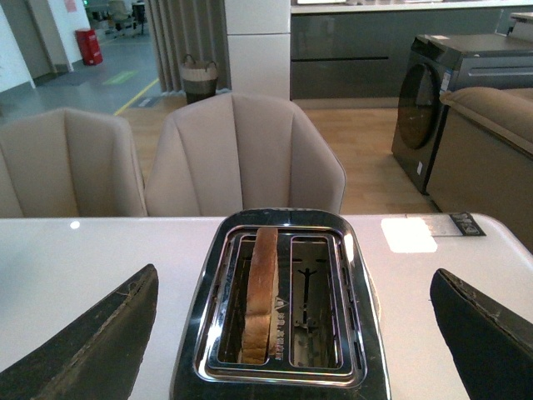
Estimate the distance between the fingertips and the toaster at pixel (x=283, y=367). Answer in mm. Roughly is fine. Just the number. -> 156
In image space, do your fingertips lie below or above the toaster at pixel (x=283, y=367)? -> above
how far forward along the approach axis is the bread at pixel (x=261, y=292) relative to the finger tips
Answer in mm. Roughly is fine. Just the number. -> 102
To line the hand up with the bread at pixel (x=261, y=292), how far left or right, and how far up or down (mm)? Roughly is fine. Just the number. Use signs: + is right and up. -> (-12, -108)
